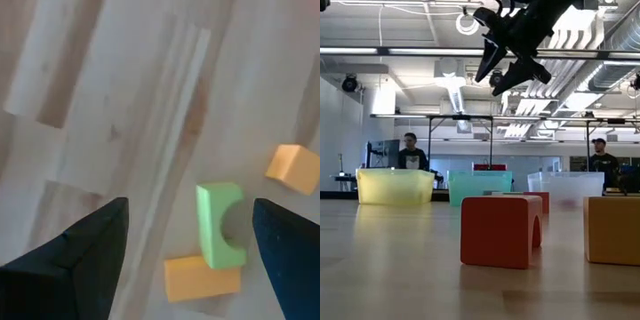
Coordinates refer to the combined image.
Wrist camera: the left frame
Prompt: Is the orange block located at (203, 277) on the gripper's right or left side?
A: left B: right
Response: B: right

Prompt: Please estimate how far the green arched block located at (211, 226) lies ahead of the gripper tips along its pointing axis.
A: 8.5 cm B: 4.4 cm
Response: A: 8.5 cm

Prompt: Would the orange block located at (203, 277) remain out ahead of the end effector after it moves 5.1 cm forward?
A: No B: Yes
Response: B: Yes

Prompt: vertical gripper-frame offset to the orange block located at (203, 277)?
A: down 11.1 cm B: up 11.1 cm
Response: A: down 11.1 cm

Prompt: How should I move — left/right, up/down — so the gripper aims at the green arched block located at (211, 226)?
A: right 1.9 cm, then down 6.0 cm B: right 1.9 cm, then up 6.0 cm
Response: A: right 1.9 cm, then down 6.0 cm

